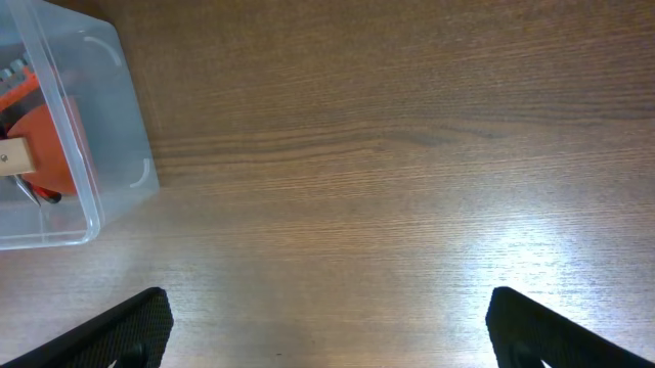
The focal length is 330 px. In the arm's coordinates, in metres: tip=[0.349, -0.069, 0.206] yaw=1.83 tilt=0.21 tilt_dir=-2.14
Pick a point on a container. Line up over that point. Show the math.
Container: pixel (67, 41)
Going straight down, the gripper lands at: (360, 158)
Offset right in the image: about -0.215 m
Offset up in the image: about 0.093 m
Image right, in the arm's axes = (cos(yaw), sin(yaw)) = (cos(1.83), sin(1.83)) = (-0.256, 0.967)
Image up, in the arm's axes = (-sin(yaw), cos(yaw)) = (-0.967, -0.256)
Move = offset right * image right + offset up * image up = -0.215 * (-0.256, 0.967) + 0.093 * (-0.967, -0.256) = (-0.035, -0.232) m
Target = tip + move = (0.349, -0.069) + (-0.035, -0.232) = (0.314, -0.301) m
Distance to move = sqrt((-0.035)^2 + (-0.232)^2) = 0.235 m
Already lined up (within 0.02 m)? 0.235 >= 0.02, so no
